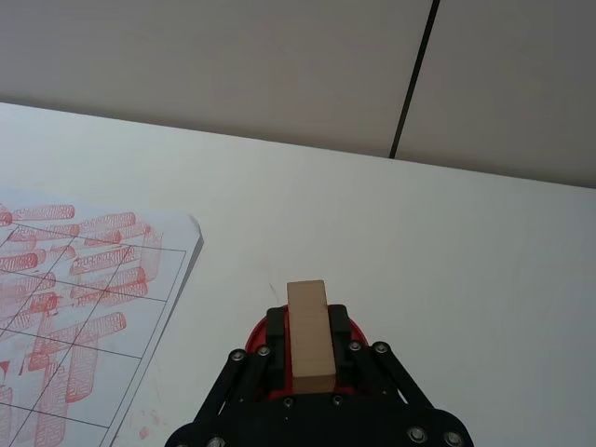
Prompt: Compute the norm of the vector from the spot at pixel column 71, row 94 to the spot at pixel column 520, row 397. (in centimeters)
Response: roughly 40.0 centimeters

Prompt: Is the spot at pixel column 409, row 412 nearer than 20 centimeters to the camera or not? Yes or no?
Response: Yes

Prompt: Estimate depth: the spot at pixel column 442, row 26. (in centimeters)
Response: It's roughly 22.6 centimeters from the lens.

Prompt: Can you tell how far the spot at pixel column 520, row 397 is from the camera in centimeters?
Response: Estimated at 18.8 centimeters.

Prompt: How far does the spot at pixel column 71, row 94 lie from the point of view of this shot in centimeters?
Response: I'd say 32.3 centimeters.

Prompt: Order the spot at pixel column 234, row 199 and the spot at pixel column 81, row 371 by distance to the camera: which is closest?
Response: The spot at pixel column 81, row 371 is closest.

